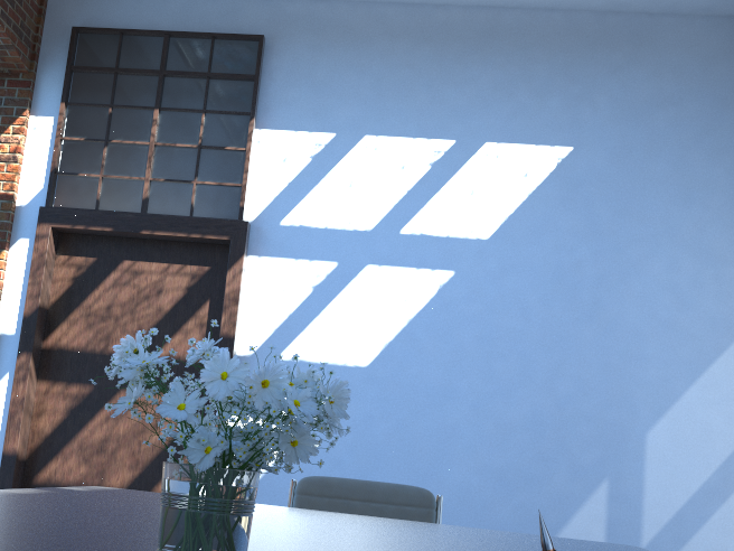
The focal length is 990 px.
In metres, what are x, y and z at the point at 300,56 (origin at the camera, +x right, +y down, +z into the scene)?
(-0.44, -1.45, 6.58)

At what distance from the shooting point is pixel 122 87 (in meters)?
6.56

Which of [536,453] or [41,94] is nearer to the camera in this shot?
[536,453]

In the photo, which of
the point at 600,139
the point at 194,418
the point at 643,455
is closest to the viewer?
the point at 194,418

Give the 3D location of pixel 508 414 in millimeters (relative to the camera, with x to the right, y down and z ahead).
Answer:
(852, 842, 6051)

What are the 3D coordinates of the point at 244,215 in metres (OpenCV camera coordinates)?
(-0.79, -0.39, 6.35)

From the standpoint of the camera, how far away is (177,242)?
6439 mm

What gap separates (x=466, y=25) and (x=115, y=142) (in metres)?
2.43

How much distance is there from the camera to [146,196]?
6382 millimetres

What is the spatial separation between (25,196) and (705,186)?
4.36 m

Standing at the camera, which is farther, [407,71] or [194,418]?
[407,71]

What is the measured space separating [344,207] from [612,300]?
1754mm

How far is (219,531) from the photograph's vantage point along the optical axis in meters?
1.16

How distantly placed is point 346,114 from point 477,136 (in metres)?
0.86

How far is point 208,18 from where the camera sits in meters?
6.68

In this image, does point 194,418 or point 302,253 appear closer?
point 194,418

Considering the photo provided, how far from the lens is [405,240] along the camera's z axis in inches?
248

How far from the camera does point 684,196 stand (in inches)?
246

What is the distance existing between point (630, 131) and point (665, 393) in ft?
5.39

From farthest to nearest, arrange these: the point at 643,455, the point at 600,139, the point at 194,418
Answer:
the point at 600,139
the point at 643,455
the point at 194,418

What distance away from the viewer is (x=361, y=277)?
20.6 feet

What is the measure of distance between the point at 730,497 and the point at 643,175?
6.53 feet

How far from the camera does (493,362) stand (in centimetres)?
612
